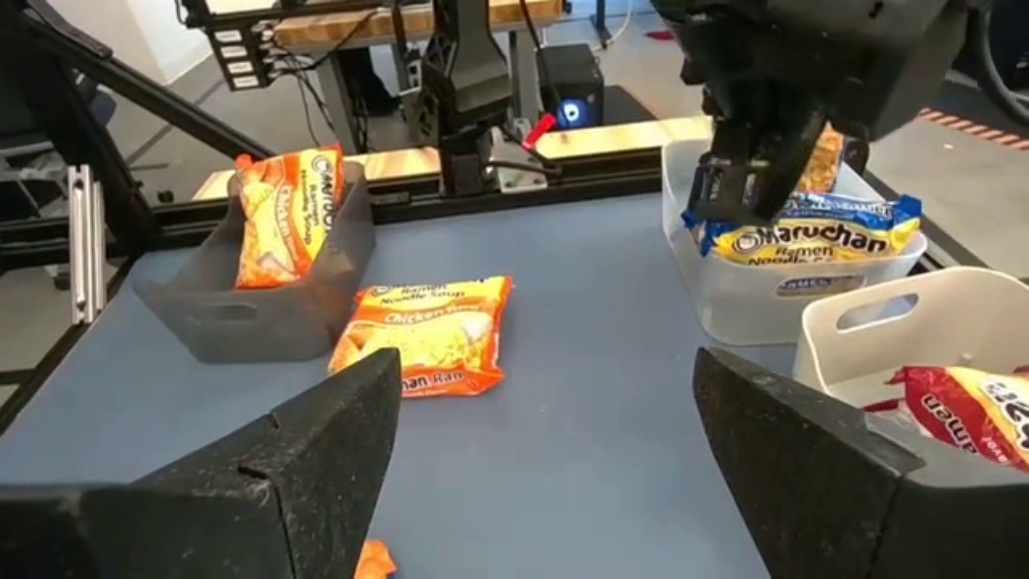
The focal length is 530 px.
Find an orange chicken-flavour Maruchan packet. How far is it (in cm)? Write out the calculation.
Position in the image: (430, 320)
Endpoints: (340, 341), (498, 335)
Apparent size = √((498 - 340)² + (341 - 335)²) = 158 px
Real size ≈ 11.6 cm
Depth = focal length × real size / apparent size = 530 × 11.6 / 158 = 38.9 cm
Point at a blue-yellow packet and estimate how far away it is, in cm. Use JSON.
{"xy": [833, 227], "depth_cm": 31.9}
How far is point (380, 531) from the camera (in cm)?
30.5
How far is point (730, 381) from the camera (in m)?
0.09
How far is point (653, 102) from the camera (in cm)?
253.7
